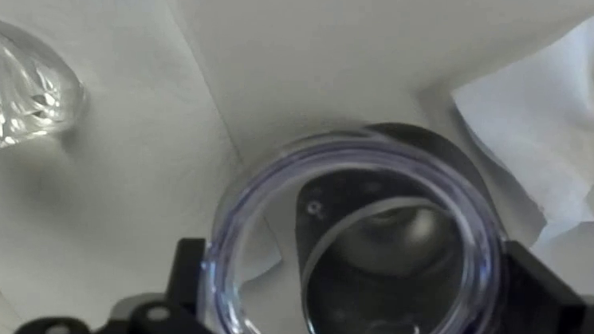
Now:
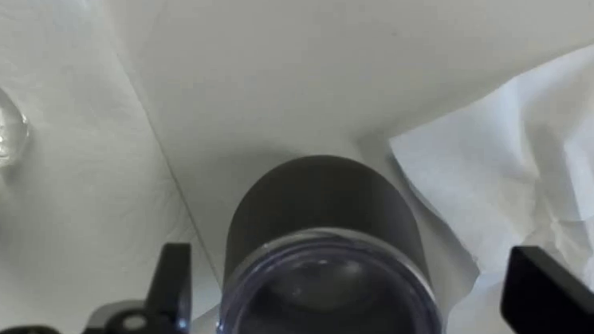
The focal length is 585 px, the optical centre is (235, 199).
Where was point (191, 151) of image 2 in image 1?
[247, 111]
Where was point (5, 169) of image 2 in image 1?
[61, 134]
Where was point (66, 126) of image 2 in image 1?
[122, 89]
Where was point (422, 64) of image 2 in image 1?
[486, 11]
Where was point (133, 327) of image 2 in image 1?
on the gripper
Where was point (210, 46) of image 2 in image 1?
[267, 2]
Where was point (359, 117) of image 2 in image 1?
[420, 69]
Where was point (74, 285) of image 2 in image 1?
[132, 248]
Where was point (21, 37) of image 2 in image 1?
[76, 0]
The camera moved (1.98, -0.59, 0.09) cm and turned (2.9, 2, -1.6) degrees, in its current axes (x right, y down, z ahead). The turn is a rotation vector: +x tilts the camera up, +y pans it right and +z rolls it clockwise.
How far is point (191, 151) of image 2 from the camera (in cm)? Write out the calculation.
Match in image 1: (247, 111)
Lens distortion: small
With the camera's turn undone = (247, 111) rotated by (-2.9, -2, 1.6) degrees = (229, 141)
Parallax in x = 229 - 191 = 38 px
Pixels from centre = 229 - 235 = -6 px
Depth = (focal length × move right - pixels from centre × move ahead) / parallax = (585 × 1.98 - (-6) × 0.09) / 38 = (1158.3 - (-0.54)) / 38 = 1158.84 / 38 = 30.5 cm
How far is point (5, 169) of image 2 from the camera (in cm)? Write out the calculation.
Match in image 1: (61, 134)
Lens distortion: small
With the camera's turn undone = (61, 134) rotated by (-2.9, -2, 1.6) degrees = (41, 158)
Parallax in x = 41 - 5 = 36 px
Pixels from centre = 41 - 235 = -194 px
Depth = (focal length × move right - pixels from centre × move ahead) / parallax = (585 × 1.98 - (-194) × 0.09) / 36 = (1158.3 - (-17.46)) / 36 = 1175.76 / 36 = 32.7 cm
